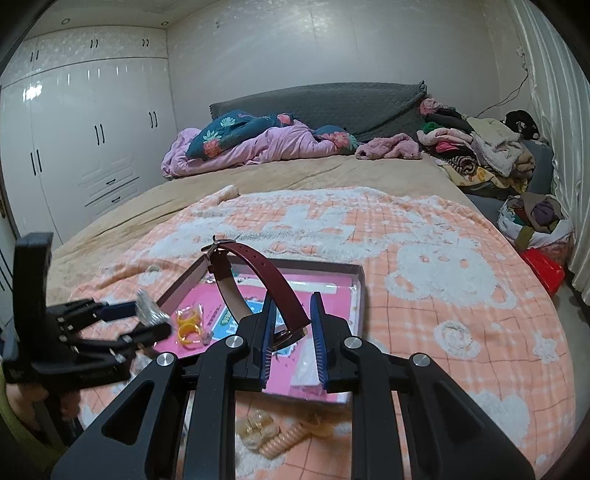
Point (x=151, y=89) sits 190cm from the camera.
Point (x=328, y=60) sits 164cm from the camera.
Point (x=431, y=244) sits 44cm from the camera.
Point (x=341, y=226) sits 55cm from the camera.
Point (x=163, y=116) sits 224cm from the camera.
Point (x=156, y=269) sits 45cm from the camera.
